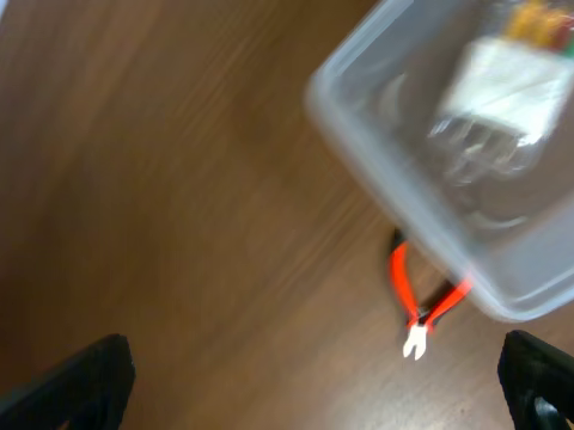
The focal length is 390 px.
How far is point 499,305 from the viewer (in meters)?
0.300

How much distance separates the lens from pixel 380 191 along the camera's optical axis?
0.318 metres

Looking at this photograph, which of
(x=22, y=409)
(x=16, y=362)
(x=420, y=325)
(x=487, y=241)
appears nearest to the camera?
(x=22, y=409)

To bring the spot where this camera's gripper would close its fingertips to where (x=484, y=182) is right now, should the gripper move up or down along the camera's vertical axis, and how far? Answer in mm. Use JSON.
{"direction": "up", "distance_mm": 59}

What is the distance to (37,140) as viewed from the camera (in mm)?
446

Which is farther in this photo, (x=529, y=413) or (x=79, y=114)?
(x=79, y=114)

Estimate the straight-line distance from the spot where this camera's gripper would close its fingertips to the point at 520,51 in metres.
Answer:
0.243

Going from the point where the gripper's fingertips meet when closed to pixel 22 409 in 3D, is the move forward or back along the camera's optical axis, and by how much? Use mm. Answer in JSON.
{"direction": "back", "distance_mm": 30}

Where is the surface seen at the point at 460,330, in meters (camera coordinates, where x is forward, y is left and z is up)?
(0.316, -0.147, -0.098)

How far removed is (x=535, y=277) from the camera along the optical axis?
28.6cm

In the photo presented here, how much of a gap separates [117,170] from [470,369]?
38.8 cm

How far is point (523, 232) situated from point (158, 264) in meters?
0.346

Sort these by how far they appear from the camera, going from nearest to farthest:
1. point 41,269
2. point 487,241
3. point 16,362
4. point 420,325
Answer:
point 487,241 < point 420,325 < point 41,269 < point 16,362

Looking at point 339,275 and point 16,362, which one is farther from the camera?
point 16,362

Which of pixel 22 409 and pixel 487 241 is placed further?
pixel 487 241

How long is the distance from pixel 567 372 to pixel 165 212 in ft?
1.243

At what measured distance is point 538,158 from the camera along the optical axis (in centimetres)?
27.0

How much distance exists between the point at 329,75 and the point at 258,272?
190mm

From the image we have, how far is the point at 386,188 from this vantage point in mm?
316

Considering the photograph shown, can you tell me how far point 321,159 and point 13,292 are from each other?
1.439ft

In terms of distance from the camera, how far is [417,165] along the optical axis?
0.995 ft

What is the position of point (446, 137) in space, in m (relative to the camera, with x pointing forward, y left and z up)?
(0.291, -0.124, 0.060)

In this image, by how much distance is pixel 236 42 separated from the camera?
1.113 ft

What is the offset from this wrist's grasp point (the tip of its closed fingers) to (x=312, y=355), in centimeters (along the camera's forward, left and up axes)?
(27.8, -1.8, -10.1)

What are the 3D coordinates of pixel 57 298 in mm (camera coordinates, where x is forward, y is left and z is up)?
(486, 273, -100)

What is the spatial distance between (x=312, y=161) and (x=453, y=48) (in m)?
0.140

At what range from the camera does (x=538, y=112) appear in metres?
0.236
